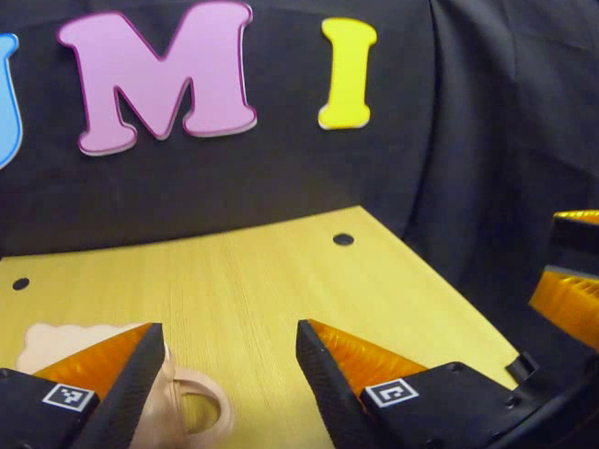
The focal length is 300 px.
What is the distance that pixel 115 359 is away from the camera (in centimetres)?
9.4

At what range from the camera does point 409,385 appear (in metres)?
0.081

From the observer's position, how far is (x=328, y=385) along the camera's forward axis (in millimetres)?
99

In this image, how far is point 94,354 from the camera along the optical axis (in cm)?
9.2

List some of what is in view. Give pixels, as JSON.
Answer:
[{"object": "wooden table", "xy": [237, 278]}, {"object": "small peach-pink case", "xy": [176, 416]}]

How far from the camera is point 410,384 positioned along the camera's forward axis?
0.082m
